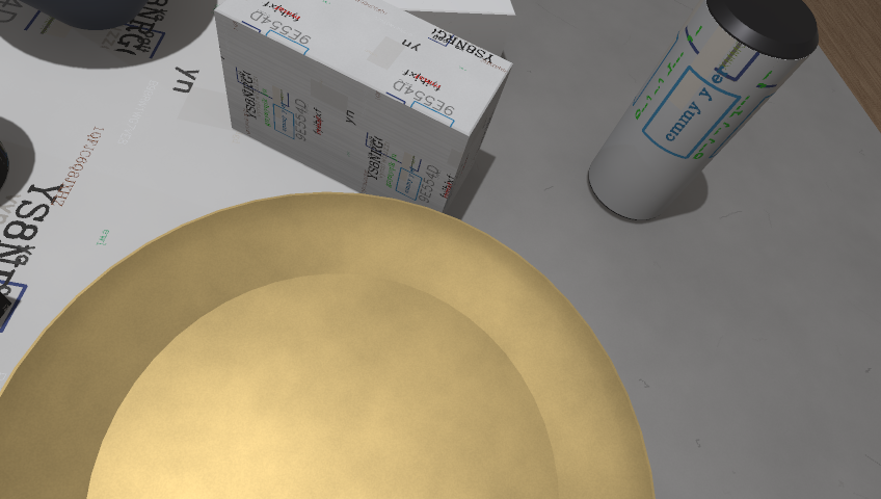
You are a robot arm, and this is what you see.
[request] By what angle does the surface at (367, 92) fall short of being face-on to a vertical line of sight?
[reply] Roughly 89 deg.
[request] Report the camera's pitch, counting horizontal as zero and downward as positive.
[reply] Roughly 58 deg.
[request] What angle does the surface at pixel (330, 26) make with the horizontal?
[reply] Roughly 0 deg.
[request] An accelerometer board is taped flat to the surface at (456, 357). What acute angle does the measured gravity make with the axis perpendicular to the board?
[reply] Roughly 0 deg.
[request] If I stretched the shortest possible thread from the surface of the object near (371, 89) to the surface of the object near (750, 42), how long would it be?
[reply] Roughly 7.2 cm.
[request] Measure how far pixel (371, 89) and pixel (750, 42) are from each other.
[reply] Roughly 16.1 cm.
